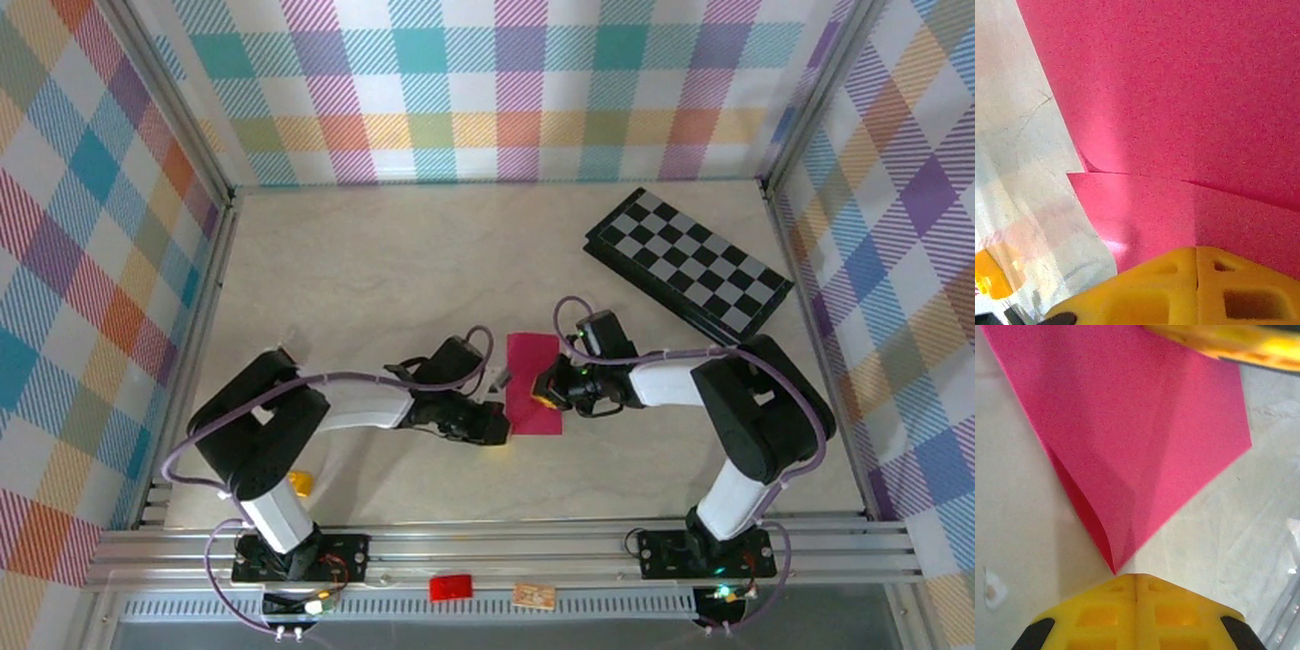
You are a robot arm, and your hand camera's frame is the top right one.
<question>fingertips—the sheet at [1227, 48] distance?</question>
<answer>Around 55 millimeters, I'd say.</answer>
